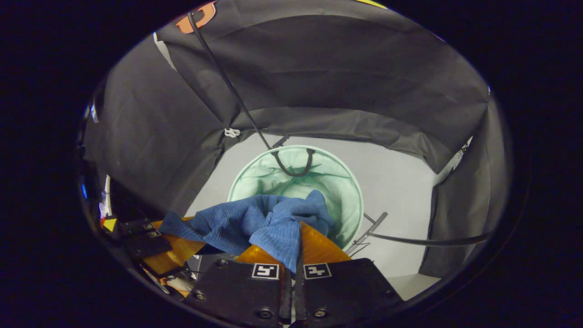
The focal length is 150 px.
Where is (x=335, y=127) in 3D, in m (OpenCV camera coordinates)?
(0.265, -0.279, 0.848)

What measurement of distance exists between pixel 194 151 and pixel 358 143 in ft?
3.980

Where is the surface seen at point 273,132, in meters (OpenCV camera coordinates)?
(-0.125, -0.264, 0.947)

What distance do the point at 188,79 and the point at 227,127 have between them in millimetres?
520

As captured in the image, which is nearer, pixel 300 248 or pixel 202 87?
pixel 300 248

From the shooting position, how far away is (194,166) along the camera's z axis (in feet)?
3.217

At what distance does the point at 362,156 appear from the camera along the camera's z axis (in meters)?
0.848

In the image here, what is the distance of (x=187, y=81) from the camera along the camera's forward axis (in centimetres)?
57.2

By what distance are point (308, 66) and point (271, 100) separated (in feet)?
1.042

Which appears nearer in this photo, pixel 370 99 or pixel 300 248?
pixel 300 248

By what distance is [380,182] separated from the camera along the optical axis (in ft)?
2.449

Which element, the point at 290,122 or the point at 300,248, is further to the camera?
the point at 290,122

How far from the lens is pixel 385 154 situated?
32.30 inches

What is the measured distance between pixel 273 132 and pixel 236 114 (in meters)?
0.297

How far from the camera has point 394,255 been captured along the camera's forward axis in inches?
18.17

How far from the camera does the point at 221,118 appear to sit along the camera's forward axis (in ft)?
2.959

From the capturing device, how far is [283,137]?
94.3 cm

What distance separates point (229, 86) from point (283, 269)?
0.677m

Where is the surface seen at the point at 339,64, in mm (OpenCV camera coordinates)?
(194, -489, 442)

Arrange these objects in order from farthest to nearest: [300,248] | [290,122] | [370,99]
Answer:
[290,122], [370,99], [300,248]

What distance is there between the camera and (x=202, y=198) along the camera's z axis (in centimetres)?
91.2

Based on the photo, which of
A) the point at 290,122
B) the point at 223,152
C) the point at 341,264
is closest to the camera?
the point at 341,264

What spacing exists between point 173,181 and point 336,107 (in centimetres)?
132.1
